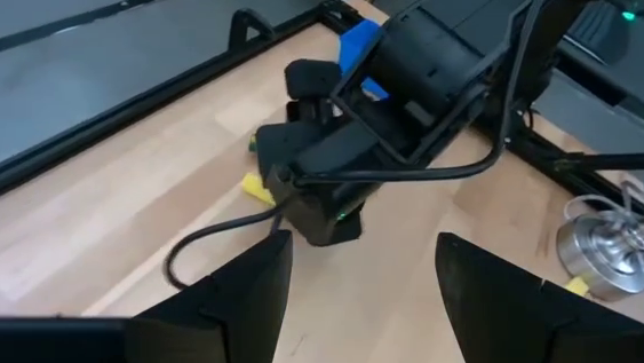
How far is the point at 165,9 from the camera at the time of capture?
6.587 ft

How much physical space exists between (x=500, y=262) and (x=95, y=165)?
17.17 inches

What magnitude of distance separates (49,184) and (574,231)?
26.65 inches

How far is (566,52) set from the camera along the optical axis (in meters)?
0.88

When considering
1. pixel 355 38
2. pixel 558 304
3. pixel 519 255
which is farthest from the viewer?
pixel 355 38

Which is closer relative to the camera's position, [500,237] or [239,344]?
[239,344]

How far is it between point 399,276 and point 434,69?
28.6 cm

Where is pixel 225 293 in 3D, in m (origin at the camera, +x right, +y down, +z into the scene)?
(-0.018, 0.020, 0.068)

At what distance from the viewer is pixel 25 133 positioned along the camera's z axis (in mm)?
1341

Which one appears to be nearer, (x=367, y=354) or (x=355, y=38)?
(x=367, y=354)

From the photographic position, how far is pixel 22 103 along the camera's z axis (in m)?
1.41

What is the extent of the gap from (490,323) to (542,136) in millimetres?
726

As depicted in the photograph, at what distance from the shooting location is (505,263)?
8.3 centimetres

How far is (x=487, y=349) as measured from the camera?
0.08 metres

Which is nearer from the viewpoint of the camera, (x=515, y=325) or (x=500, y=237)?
(x=515, y=325)

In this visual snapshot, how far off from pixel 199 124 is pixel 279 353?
0.30 metres

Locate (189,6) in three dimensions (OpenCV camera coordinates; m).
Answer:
(-0.750, -0.990, 2.095)

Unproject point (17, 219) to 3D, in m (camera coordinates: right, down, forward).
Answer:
(-0.289, 0.036, 0.352)

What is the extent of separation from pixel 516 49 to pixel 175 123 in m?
0.39

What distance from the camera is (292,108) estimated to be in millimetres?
385

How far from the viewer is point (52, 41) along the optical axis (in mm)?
1631

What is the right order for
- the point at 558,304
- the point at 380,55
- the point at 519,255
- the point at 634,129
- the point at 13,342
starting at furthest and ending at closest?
the point at 634,129
the point at 519,255
the point at 380,55
the point at 558,304
the point at 13,342

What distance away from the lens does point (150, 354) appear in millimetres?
39
